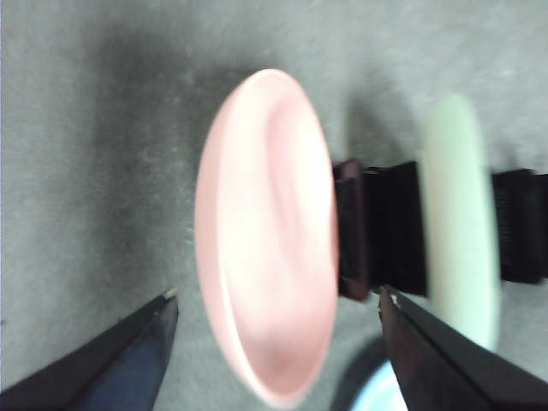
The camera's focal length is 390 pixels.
**Question:** Where, left or right, would the green plate @ column 458, row 215 be in a left-right mirrored copy of the picture?
**Answer:** Left

**Question:** Tapping the green plate @ column 458, row 215 on its right edge sends it which way, away from the centre or toward the centre of the image?
**Answer:** Toward the centre

